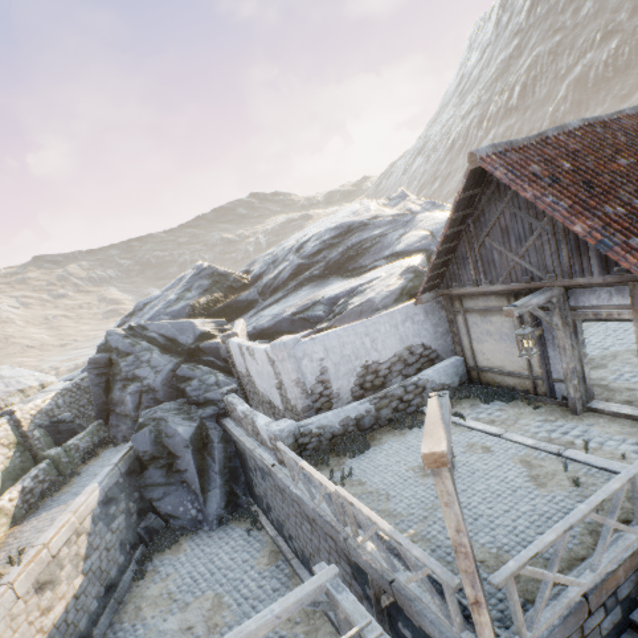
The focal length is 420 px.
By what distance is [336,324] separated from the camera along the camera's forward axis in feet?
52.7

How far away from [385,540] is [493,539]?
1786 millimetres

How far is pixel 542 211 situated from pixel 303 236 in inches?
905

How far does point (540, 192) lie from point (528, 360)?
4174 millimetres

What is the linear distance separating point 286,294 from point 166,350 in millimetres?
7965

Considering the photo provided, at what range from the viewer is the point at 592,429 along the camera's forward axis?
8.62 m

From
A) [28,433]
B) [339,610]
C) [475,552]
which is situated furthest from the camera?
[28,433]

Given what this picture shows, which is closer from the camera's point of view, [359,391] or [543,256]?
[543,256]

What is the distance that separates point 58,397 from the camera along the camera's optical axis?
18920mm

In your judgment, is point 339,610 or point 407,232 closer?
point 339,610

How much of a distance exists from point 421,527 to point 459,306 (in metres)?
6.41

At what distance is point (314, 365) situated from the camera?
11.6 m

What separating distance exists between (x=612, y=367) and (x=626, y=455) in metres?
4.21

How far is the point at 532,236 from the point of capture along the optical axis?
894cm

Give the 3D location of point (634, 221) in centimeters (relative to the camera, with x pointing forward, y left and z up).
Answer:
(770, -558, 169)

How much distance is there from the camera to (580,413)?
930 cm

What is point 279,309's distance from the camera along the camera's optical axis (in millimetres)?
22485

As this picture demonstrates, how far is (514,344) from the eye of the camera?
34.8ft

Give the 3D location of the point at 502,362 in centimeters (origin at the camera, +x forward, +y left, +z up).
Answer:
(1112, -484, -117)

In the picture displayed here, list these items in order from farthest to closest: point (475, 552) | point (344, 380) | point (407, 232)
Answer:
1. point (407, 232)
2. point (344, 380)
3. point (475, 552)

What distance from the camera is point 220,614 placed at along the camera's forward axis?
11.0 meters

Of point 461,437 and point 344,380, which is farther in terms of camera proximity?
point 344,380

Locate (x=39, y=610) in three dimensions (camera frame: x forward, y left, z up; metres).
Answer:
(10.08, 7.12, -7.42)
